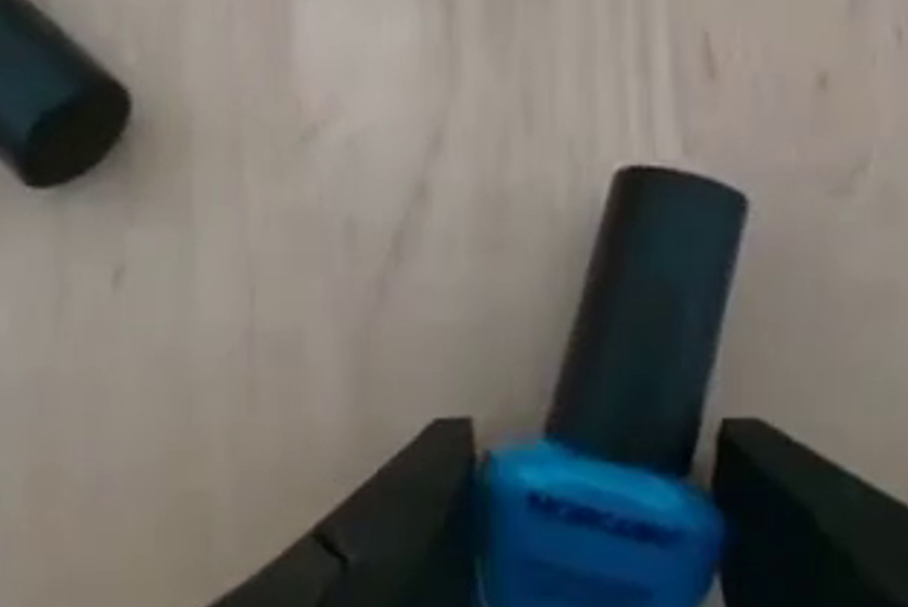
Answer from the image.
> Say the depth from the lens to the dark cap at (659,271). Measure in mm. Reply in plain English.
Measured from the camera, the dark cap at (659,271) is 89 mm away.
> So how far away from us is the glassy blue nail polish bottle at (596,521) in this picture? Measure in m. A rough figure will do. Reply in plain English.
In this image, the depth of the glassy blue nail polish bottle at (596,521) is roughly 0.09 m.
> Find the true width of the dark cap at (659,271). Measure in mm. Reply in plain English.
From the image, the width of the dark cap at (659,271) is estimated at 14 mm.
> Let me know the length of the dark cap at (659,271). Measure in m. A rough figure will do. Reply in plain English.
Measured end to end, the dark cap at (659,271) is approximately 0.03 m.
